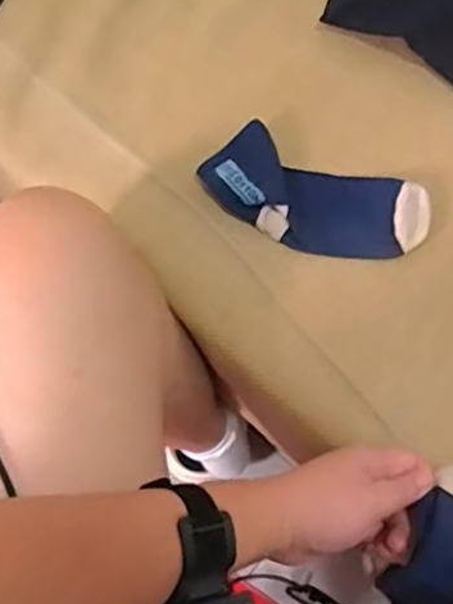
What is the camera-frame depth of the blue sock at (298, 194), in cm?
67.1
